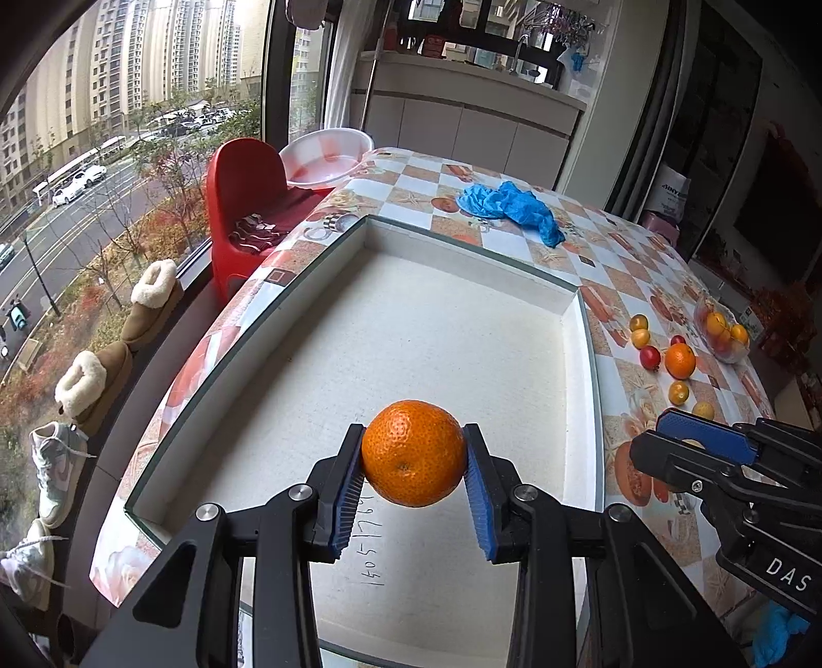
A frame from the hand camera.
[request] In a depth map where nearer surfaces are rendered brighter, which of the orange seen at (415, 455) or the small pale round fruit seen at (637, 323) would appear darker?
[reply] the small pale round fruit
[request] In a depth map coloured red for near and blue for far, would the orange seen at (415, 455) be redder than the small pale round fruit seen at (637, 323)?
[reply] yes
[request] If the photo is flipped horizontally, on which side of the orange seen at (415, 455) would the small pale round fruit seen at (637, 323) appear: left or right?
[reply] left
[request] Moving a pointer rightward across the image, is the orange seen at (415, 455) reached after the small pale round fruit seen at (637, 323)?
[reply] no
